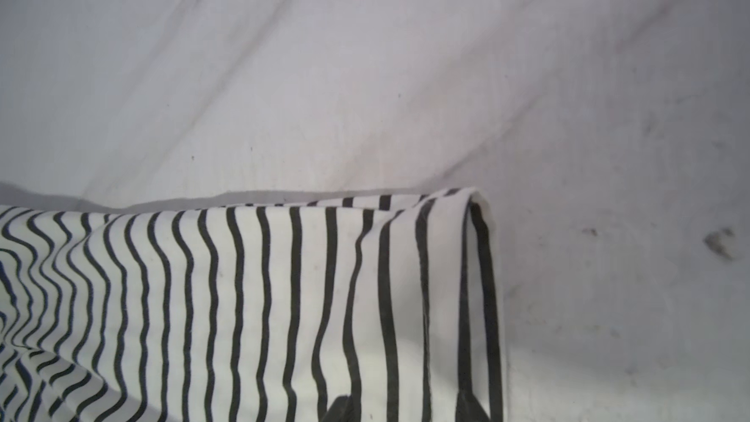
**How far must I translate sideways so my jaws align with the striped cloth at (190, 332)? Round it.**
That's 12 cm left.

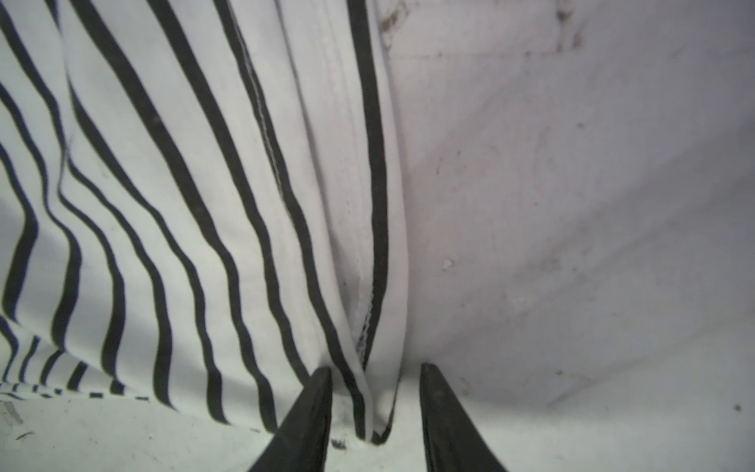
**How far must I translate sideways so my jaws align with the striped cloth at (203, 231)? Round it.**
That's 6 cm left.

